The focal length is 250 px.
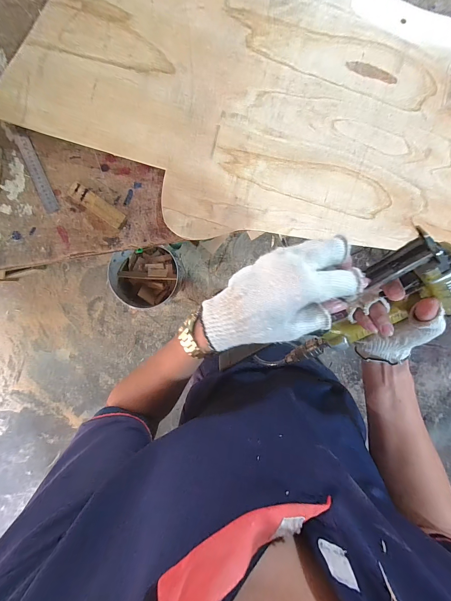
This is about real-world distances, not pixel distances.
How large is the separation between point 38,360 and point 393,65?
1720 mm

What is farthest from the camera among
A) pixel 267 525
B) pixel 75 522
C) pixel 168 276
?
pixel 168 276

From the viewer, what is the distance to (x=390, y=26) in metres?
0.552

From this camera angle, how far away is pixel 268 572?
0.168 metres

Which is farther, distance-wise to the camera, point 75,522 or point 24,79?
point 24,79

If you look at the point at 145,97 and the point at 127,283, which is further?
the point at 127,283

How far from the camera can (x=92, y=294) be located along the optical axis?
1.285 metres

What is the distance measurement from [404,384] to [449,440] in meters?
1.585

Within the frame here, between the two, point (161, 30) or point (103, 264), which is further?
point (103, 264)

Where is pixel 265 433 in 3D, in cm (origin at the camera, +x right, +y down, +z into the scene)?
(4.3, 14.3, 27.3)

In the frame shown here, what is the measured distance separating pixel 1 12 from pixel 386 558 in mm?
1018

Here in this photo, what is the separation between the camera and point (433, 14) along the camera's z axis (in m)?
0.555

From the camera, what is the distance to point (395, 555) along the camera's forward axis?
17.6cm

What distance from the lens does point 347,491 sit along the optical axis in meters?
0.211

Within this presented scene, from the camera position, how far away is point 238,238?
4.321 ft

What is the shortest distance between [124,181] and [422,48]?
2.364ft

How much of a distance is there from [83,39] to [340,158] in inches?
22.90

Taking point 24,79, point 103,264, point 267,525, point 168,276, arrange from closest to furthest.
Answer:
point 267,525 → point 24,79 → point 168,276 → point 103,264

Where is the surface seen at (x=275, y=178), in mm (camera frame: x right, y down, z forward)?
(112, -275, 575)

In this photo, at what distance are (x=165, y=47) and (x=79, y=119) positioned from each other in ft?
0.751

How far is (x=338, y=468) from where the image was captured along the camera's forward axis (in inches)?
9.04

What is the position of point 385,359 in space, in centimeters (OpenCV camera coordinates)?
(21.2, 7.8, 33.8)

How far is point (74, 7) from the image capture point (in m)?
0.495
